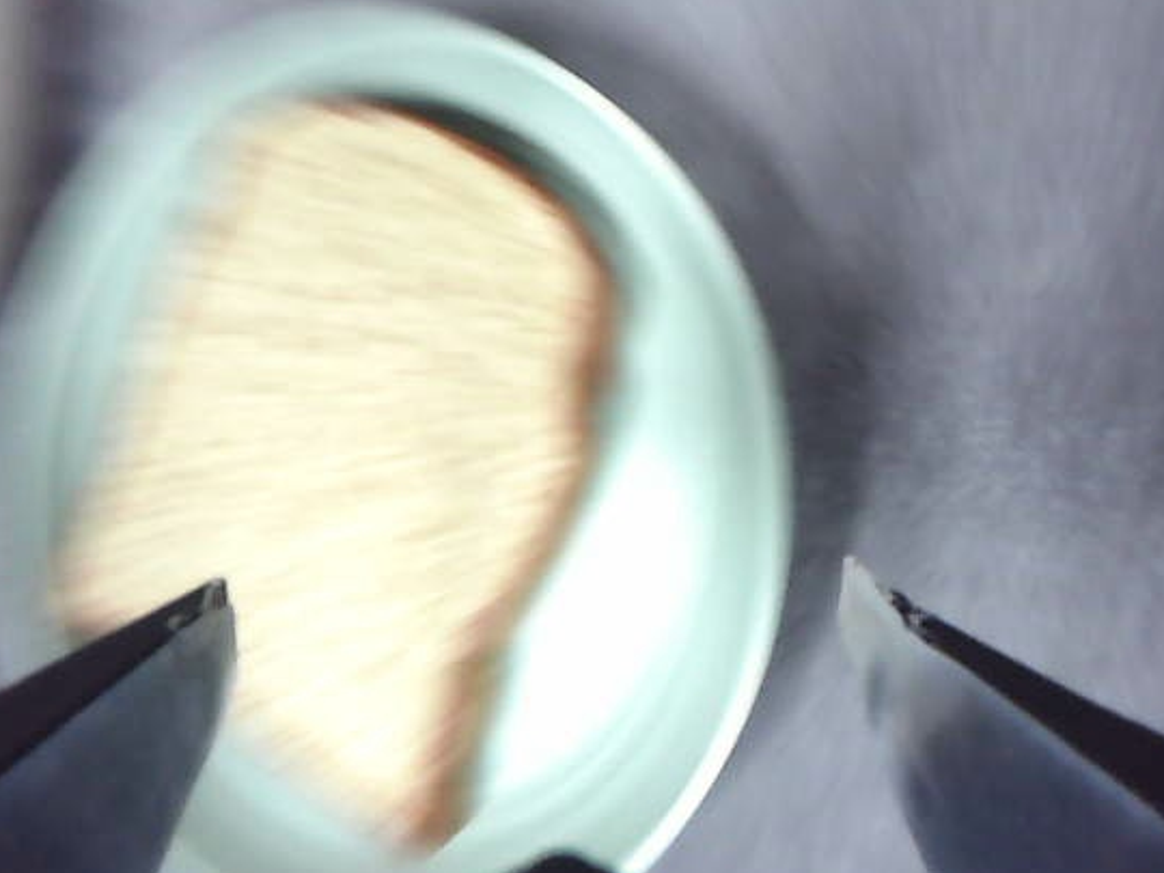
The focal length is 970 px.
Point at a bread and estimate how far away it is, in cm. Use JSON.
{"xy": [354, 440], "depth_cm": 21.5}
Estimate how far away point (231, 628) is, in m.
0.127
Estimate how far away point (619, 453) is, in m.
0.203
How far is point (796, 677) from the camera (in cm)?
18.6
